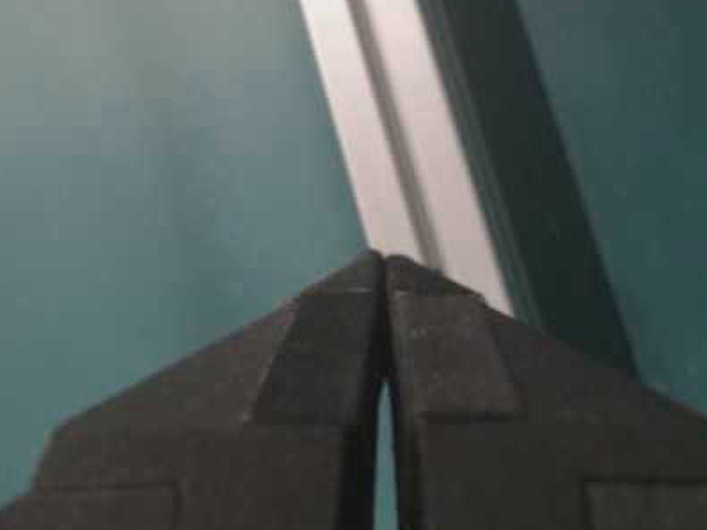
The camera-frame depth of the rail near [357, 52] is 28 cm.
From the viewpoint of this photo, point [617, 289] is 31 cm away.
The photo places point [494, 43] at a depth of 32 cm.
